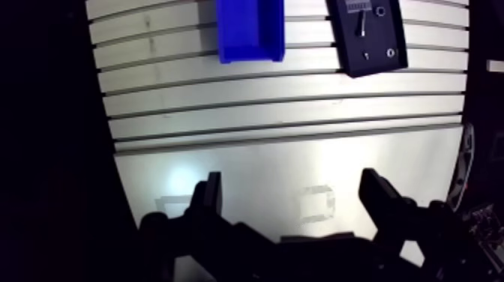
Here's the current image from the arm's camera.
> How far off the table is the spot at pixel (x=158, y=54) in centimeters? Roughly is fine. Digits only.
0
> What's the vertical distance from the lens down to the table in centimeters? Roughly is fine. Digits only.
52
